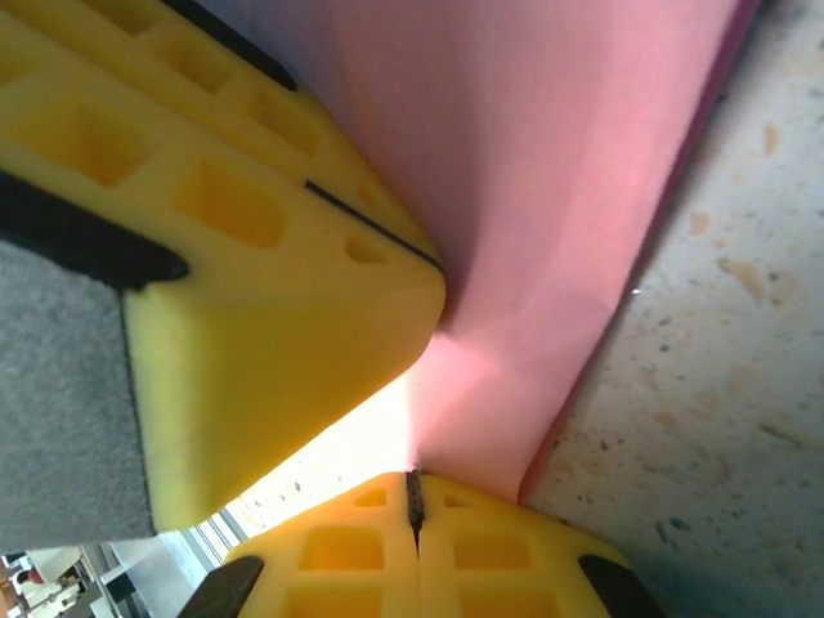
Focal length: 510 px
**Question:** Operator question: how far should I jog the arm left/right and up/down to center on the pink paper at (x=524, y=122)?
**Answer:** right 11 mm, then up 67 mm

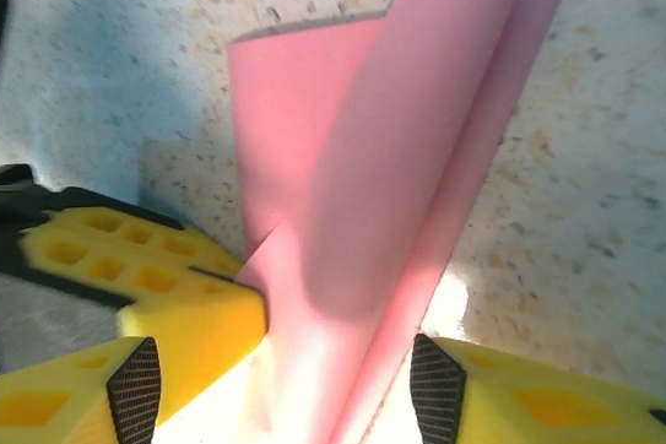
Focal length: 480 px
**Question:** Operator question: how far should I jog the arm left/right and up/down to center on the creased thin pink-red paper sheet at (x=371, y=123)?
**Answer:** right 17 mm, then up 41 mm

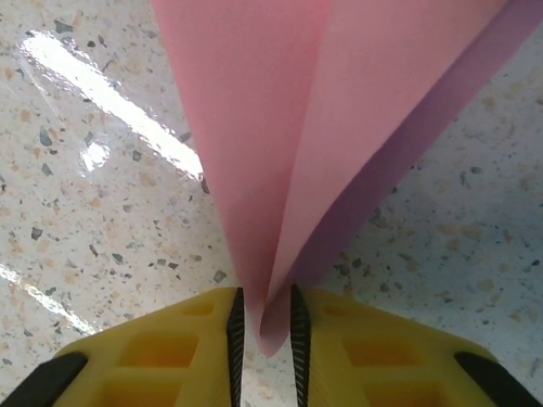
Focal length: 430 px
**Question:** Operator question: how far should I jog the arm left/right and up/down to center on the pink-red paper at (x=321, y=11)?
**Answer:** right 10 mm, then up 61 mm

